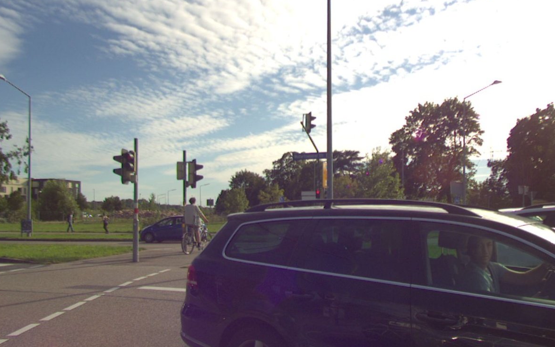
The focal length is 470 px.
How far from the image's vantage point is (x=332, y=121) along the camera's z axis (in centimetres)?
1385

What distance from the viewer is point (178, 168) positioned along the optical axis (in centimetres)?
1691

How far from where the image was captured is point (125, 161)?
13.8m

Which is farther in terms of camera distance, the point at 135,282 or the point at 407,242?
the point at 135,282

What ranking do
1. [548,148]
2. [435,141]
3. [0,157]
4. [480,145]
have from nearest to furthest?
[0,157] → [548,148] → [435,141] → [480,145]

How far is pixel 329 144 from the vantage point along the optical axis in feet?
45.3

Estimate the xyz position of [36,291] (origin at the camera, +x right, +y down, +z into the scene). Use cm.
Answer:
(-451, 217, 904)

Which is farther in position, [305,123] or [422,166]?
[422,166]

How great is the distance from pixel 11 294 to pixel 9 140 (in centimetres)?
3082

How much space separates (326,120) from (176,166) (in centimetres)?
592

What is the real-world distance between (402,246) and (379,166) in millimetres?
36857

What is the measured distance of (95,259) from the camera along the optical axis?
49.5ft

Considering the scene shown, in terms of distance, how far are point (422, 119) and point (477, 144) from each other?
36.0ft

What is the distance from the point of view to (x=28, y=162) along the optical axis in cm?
3339

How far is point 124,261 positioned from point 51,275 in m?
3.06

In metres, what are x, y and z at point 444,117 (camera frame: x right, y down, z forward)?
(26.01, -8.35, 72.50)

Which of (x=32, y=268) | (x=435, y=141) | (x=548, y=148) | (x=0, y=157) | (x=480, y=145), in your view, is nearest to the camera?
(x=32, y=268)

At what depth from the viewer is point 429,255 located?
2858 millimetres

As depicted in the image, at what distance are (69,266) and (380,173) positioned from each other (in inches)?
1166

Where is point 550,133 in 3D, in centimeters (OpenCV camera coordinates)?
(3358, -485, 5641)

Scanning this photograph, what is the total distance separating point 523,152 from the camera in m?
60.2

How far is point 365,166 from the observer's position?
39534 mm

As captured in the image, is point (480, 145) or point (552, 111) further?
point (480, 145)
